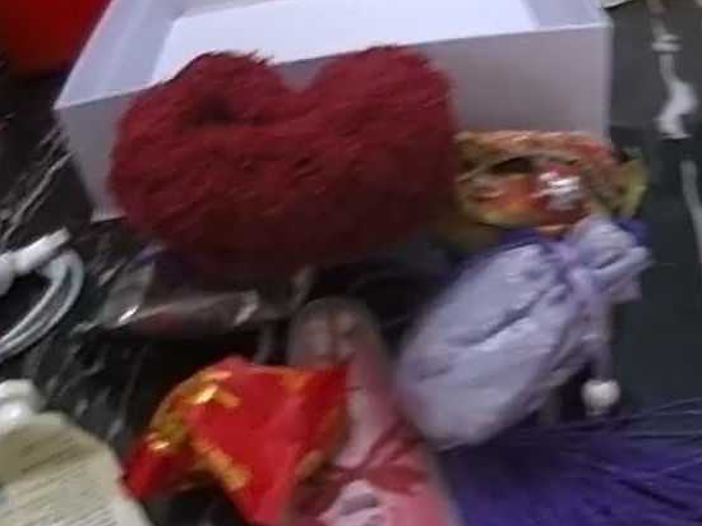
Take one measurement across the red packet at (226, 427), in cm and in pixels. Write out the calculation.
Actual span: about 5.0 cm
Opposite edges: (155, 411), (330, 452)
Span in the image = sqrt((330 - 155)^2 + (452 - 411)^2) = 180 px
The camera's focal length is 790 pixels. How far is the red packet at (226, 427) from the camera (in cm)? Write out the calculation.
Distance = focal length * actual span / span in the image = 790 * 5.0 / 180 = 21.9 cm
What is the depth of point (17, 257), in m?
0.302
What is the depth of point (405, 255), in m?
0.284
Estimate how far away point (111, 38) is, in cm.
35.8
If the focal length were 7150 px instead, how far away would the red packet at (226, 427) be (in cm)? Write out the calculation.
Distance = focal length * actual span / span in the image = 7150 * 5.0 / 180 = 198.6 cm
